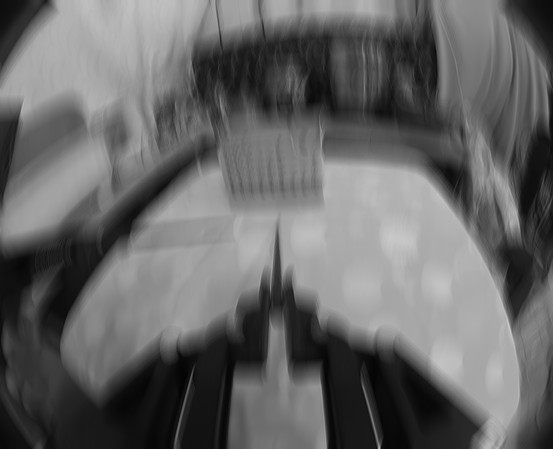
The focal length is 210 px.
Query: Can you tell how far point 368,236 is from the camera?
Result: 29.7cm.
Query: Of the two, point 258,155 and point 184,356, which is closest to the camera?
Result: Point 184,356.
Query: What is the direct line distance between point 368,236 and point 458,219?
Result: 20.7cm.
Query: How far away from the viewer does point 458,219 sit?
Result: 29.7cm.
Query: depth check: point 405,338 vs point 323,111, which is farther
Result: Point 323,111.
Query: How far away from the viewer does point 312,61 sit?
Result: 87.5cm.
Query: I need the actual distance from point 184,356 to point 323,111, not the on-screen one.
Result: 119.2cm.
